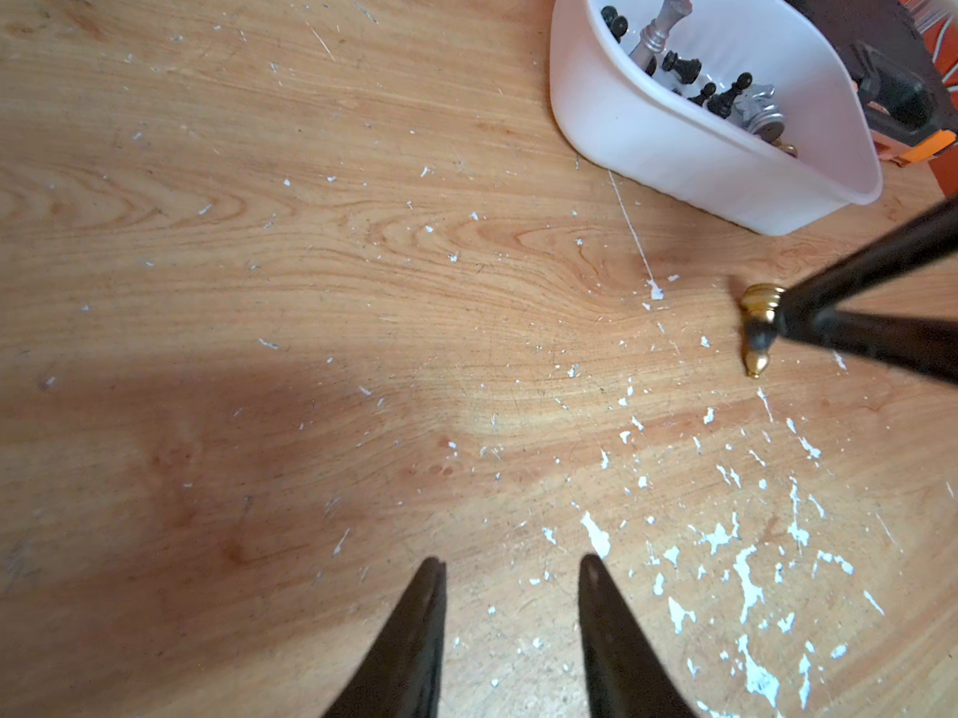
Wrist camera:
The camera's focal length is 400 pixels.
**Question:** How should the TCP move, along its own three axes, to reach the box at (x=675, y=145)? (in centimeters)
**Answer:** right by 9.5cm, then up by 8.0cm, then forward by 19.5cm

